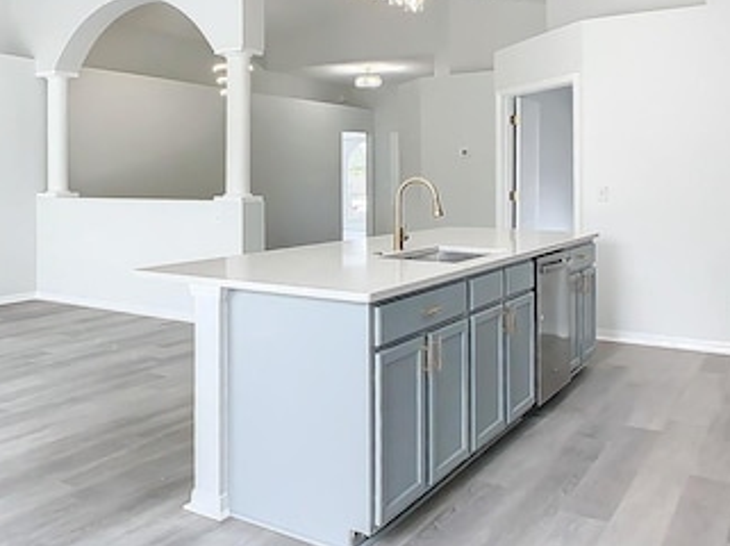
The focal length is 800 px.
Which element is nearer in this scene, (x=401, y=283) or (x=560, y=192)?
(x=401, y=283)

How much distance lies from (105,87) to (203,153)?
6.57 ft

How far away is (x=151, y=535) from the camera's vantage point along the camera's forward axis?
9.22ft

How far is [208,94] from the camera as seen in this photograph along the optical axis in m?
10.2

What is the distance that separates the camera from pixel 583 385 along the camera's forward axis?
5.08 meters

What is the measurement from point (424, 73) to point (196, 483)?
9623 millimetres

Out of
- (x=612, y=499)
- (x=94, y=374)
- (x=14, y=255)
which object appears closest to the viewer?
(x=612, y=499)

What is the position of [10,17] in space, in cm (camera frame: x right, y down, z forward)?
(-366, -264, 759)

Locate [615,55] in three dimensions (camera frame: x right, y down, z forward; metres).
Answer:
(1.83, -1.64, 6.18)

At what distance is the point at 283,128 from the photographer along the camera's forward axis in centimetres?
1148

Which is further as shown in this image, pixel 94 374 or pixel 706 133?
pixel 706 133

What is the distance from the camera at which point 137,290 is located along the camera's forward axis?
704cm

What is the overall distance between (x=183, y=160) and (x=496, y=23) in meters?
4.15

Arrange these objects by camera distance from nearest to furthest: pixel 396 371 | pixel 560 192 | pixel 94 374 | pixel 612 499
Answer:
pixel 396 371 → pixel 612 499 → pixel 94 374 → pixel 560 192

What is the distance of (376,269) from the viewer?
3.22 metres

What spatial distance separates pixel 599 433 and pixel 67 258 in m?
5.24

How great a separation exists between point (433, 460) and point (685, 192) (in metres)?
3.82

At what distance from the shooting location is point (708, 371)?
5.54 metres

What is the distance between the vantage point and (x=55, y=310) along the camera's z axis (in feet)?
23.1

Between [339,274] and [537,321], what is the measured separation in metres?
1.52

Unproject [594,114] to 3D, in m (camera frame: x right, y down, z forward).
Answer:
(1.70, -1.22, 6.31)

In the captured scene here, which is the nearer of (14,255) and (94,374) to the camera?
(94,374)

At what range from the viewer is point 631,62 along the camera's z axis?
20.1 feet
